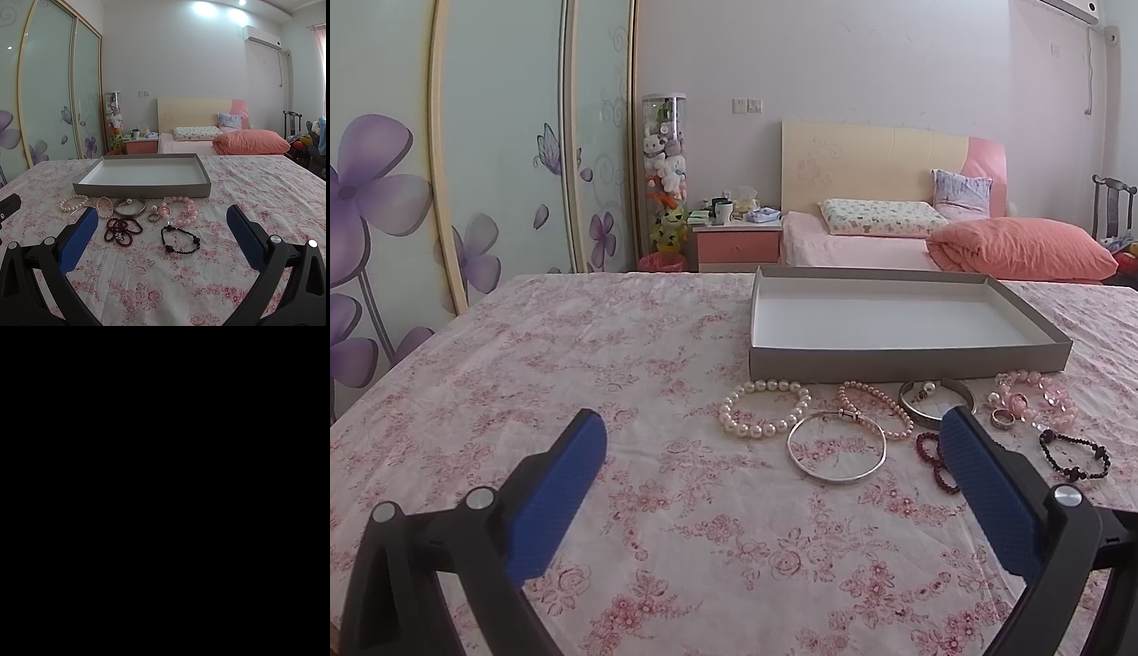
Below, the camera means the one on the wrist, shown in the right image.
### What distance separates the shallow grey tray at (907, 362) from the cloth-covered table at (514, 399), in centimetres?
About 34.2 centimetres apart.

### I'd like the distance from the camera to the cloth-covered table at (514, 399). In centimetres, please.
It's 31.6 centimetres away.

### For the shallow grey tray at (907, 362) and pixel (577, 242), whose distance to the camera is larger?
Probably pixel (577, 242).

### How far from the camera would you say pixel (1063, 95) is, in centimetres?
Looks like 178.2 centimetres.

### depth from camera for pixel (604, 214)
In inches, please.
The camera is 73.8 inches from pixel (604, 214).

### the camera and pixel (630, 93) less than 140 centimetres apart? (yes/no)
No.

